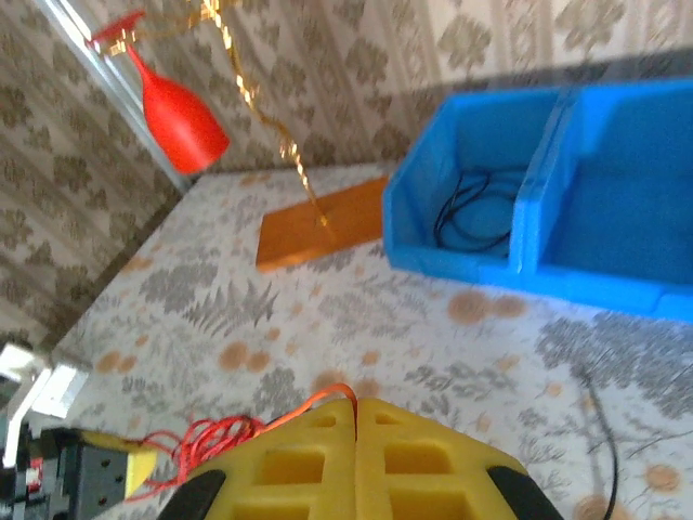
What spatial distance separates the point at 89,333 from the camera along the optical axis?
0.67m

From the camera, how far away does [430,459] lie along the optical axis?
72mm

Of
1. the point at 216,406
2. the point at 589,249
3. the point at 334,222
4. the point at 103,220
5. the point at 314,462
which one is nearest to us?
the point at 314,462

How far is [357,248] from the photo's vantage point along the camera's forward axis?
1.918 ft

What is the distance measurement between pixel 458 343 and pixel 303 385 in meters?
0.17

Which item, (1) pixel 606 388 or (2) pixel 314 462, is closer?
(2) pixel 314 462

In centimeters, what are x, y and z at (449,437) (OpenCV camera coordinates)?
(1.7, 3.0, 7.2)

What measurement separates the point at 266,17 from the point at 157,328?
19.02 inches

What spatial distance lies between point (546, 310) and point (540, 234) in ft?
0.28

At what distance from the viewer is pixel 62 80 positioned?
729 mm

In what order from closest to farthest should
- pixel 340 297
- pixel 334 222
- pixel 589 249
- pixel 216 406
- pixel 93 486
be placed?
1. pixel 93 486
2. pixel 589 249
3. pixel 216 406
4. pixel 340 297
5. pixel 334 222

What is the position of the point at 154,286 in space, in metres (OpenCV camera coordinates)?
(-0.321, 0.044, 0.692)

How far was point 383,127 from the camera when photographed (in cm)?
68.5

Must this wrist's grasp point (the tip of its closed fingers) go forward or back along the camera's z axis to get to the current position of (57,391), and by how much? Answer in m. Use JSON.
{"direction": "forward", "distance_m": 0.208}

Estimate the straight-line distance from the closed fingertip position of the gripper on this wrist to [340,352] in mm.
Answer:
391

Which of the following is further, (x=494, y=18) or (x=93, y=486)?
(x=494, y=18)

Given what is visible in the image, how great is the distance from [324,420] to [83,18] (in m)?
0.91

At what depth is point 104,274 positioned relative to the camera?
2.667 ft

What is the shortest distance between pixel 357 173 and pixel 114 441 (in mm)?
513

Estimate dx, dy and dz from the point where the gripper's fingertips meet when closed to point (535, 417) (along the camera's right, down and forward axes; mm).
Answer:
(159, 100, 268)

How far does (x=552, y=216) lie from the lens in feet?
1.40

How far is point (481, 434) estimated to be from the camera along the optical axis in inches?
14.46

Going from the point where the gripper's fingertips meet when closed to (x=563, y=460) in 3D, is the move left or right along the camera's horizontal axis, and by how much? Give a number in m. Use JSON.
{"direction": "right", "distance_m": 0.169}

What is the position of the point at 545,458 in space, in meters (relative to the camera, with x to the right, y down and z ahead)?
(0.158, 0.161, 0.338)

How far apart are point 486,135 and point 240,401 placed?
1.491ft

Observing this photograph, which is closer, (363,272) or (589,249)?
(589,249)

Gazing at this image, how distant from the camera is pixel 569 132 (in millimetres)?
446
